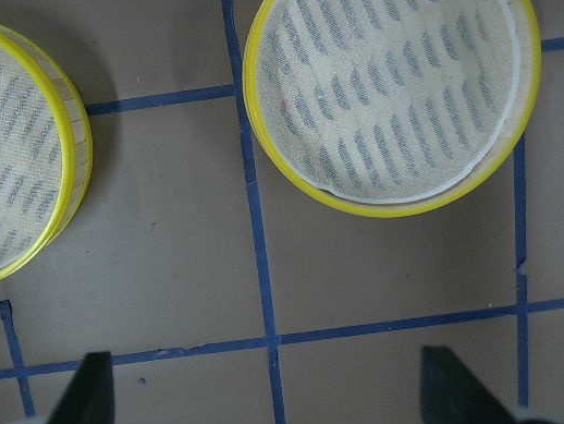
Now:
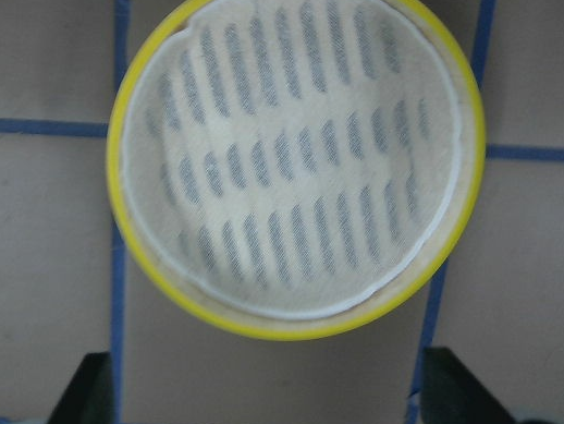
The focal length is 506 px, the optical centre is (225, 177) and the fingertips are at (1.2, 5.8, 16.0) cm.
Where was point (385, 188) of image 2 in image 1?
[462, 87]
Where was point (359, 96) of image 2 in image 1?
[427, 17]
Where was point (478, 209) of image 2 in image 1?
[540, 95]
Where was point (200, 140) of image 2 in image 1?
[308, 77]
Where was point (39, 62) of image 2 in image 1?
[168, 46]
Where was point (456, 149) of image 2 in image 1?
[514, 42]
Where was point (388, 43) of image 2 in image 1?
out of view
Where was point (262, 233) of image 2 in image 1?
[370, 143]
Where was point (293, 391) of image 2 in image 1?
[416, 281]
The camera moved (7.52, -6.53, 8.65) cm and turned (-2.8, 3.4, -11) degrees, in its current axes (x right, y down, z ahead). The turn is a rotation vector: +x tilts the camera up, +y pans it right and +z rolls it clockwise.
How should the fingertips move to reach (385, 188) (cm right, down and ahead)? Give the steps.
In image 1: (462, 87)
Lens distortion: small
With the camera's turn undone = (462, 87) rotated by (2.8, -3.4, 11) degrees = (443, 108)
Shift in y = 108 - 188 = -80 px
Pixels from centre = 108 - 177 = -69 px
Depth = (focal length × move down - pixels from centre × move ahead) / shift = (506 × (-6.53) - (-69) × 8.65) / (-80) = (-3304.18 - (-596.85)) / (-80) = -2707.33 / (-80) = 33.8 cm
Right of the camera = (x - centre x) × depth / focal length = (385 - 225) × 33.8 / 506 = 10.7 cm
Down from the camera = (y - centre y) × depth / focal length = (188 - 177) × 33.8 / 506 = 0.7 cm
From the fingertips = (right, down, depth) - fingertips = (10.7, 0.7, 33.8) - (1.2, 5.8, 16.0) = (9.5, -5.1, 17.8) cm
Between the fingers? no
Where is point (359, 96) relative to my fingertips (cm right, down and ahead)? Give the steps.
In image 1: (427, 17)
Lens distortion: small
With the camera's turn undone = (427, 17) rotated by (2.8, -3.4, 11) degrees = (424, 32)
Shift in x = 424 - 359 = 65 px
Pixels from centre = 424 - 225 = 199 px
Depth = (focal length × move right - pixels from centre × move ahead) / shift = (506 × 7.52 - 199 × 8.65) / 65 = (3805.12 - 1721.35) / 65 = 2083.77 / 65 = 32.1 cm
Right of the camera = (x - centre x) × depth / focal length = (359 - 225) × 32.1 / 506 = 8.5 cm
Down from the camera = (y - centre y) × depth / focal length = (96 - 177) × 32.1 / 506 = -5.1 cm
From the fingertips = (right, down, depth) - fingertips = (8.5, -5.1, 32.1) - (1.2, 5.8, 16.0) = (7.3, -10.9, 16.1) cm
Between the fingers? no
